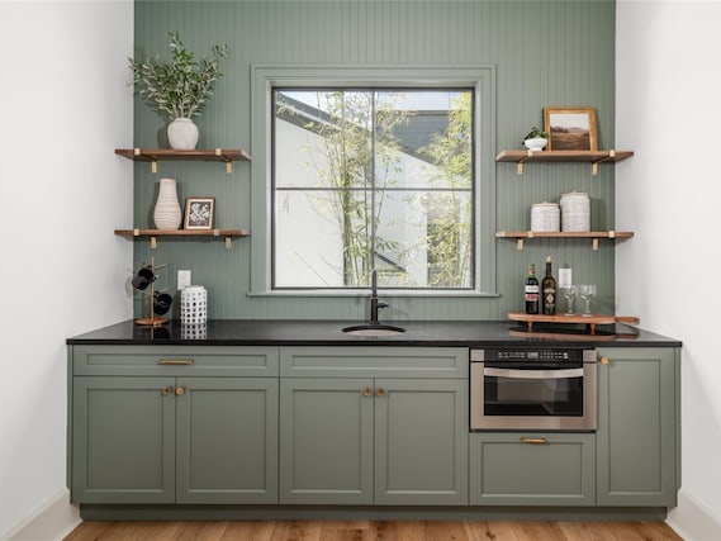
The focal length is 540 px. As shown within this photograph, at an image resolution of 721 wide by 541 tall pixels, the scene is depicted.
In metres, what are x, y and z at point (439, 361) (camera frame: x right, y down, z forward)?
(0.38, 0.44, 2.58)

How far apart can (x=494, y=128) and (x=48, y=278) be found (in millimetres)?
2514

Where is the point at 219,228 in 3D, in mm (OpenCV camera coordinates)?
(-862, -257, 3319)

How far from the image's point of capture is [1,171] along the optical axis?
2172mm

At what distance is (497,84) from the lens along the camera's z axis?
10.6ft

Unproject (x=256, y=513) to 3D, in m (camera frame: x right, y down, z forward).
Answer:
(-0.52, 1.21, 2.68)

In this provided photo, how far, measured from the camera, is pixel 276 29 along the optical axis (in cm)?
327

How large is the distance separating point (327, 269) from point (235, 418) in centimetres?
137

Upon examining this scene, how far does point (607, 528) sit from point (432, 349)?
1.22 metres

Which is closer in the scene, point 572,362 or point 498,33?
point 572,362

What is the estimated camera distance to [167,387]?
2.61m

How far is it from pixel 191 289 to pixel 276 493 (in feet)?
4.04

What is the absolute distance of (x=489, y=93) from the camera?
10.6 feet

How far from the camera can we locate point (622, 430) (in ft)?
8.32

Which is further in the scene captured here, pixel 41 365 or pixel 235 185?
pixel 235 185

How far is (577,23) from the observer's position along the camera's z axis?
3.21m

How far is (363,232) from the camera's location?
11.7 feet

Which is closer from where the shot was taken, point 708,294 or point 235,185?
point 708,294

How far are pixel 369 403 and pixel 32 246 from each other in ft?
5.43

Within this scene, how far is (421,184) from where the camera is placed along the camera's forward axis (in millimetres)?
3691

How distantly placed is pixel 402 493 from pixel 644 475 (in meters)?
1.17
